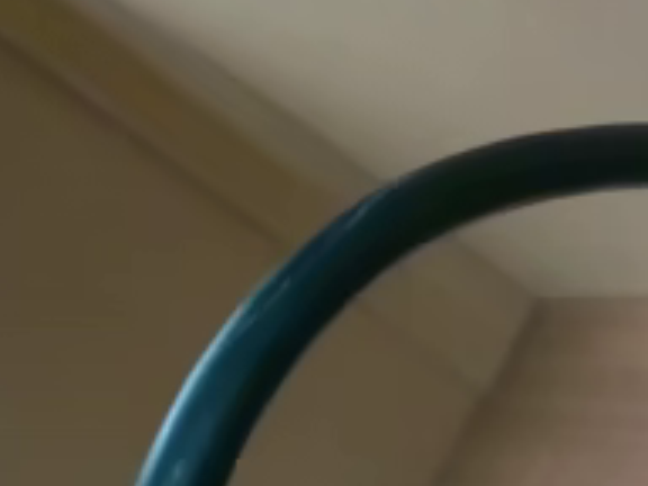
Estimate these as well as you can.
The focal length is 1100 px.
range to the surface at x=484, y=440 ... 110.4 centimetres
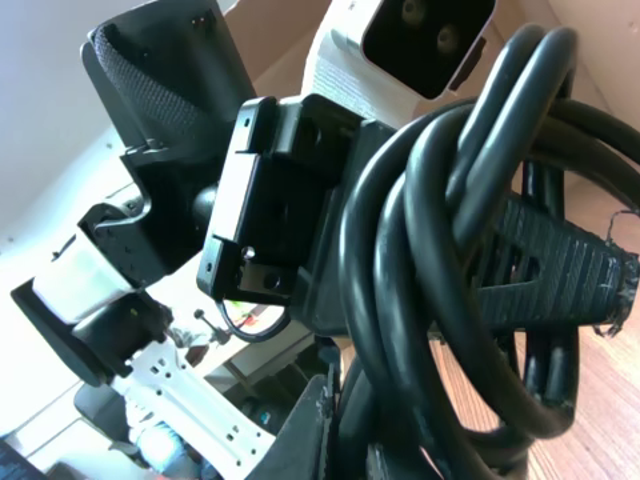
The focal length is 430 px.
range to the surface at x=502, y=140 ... 7.0 centimetres
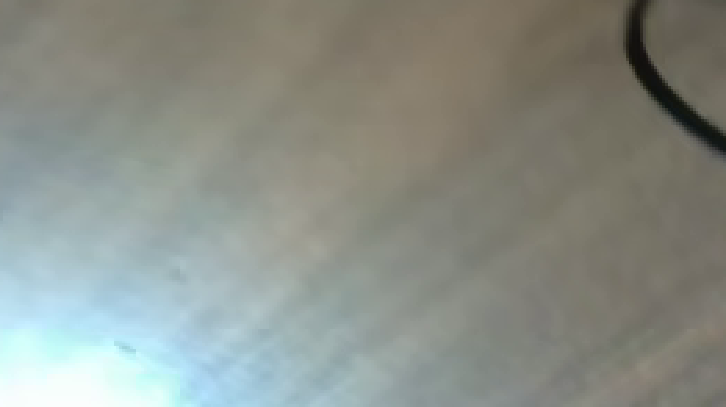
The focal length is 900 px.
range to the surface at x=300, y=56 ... 30.0 centimetres
